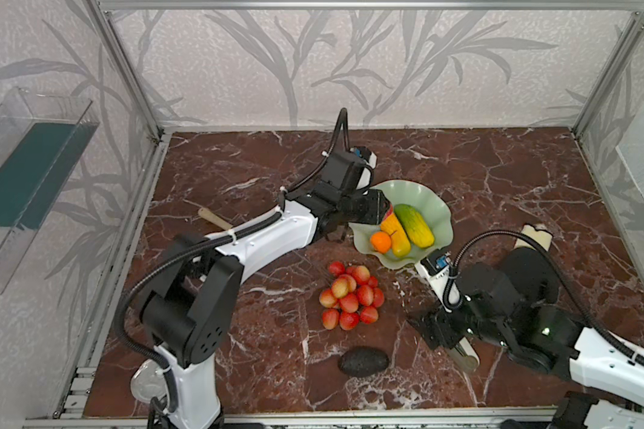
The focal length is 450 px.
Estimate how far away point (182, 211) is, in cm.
106.8
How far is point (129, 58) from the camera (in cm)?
107.3
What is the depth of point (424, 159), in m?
1.17
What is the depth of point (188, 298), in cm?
51.1
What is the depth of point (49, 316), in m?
0.85
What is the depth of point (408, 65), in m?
1.13
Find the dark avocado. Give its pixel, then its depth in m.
(358, 361), 0.801 m
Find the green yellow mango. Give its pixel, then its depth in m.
(419, 232), 0.978 m
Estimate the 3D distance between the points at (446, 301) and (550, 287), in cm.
36.8
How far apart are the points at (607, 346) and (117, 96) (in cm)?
111.0
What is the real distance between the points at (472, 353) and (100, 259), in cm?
83.6
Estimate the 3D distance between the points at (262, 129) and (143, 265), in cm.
46.9
